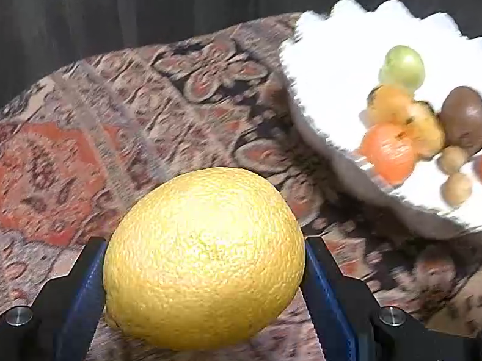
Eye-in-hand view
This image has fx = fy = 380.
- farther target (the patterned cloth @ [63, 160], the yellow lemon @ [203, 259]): patterned cloth
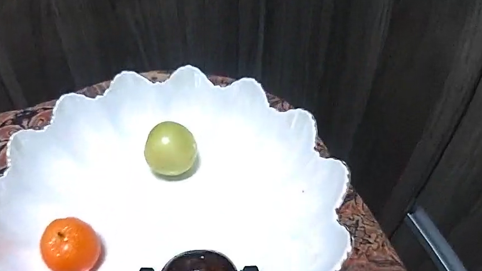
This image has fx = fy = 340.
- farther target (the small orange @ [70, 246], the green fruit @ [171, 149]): green fruit
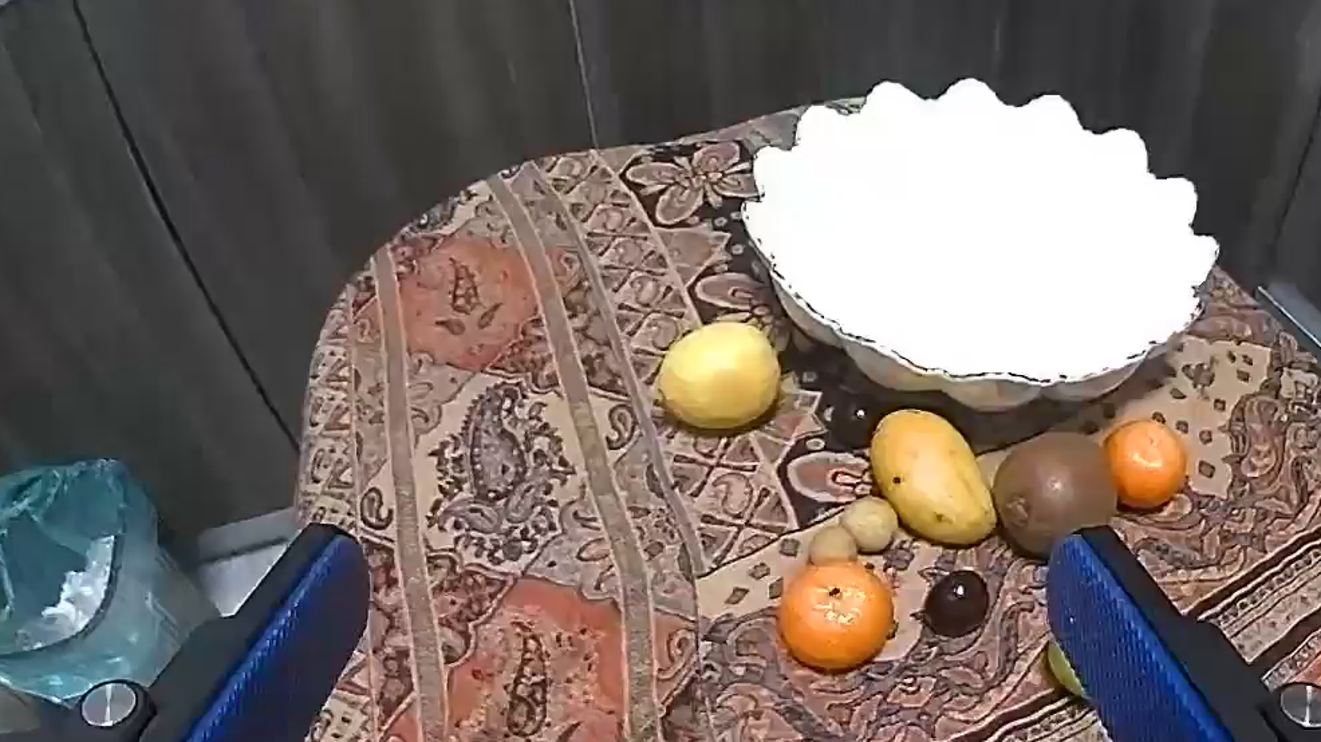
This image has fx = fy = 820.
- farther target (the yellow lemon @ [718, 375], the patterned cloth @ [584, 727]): yellow lemon
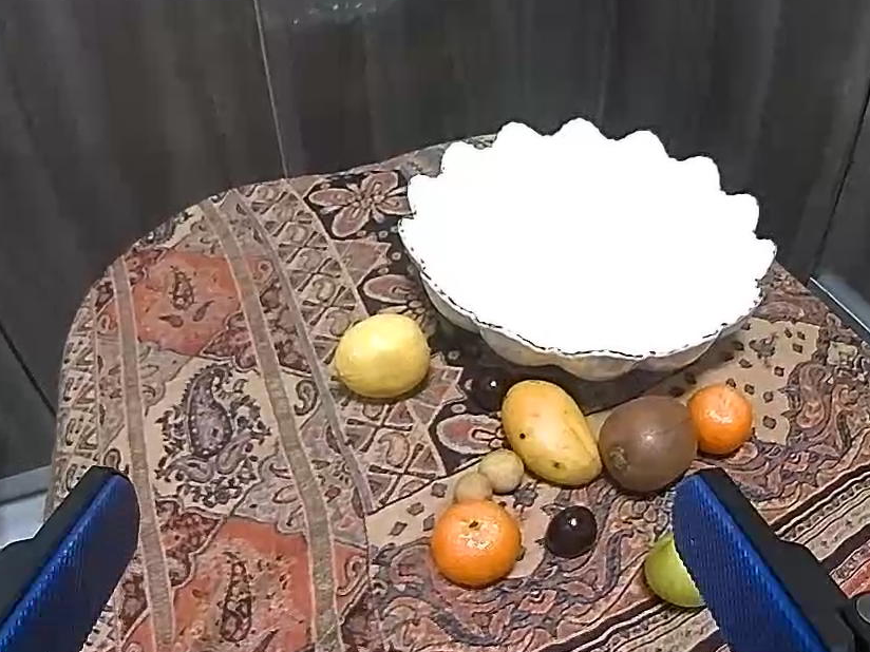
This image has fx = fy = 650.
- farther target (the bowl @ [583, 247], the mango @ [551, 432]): bowl
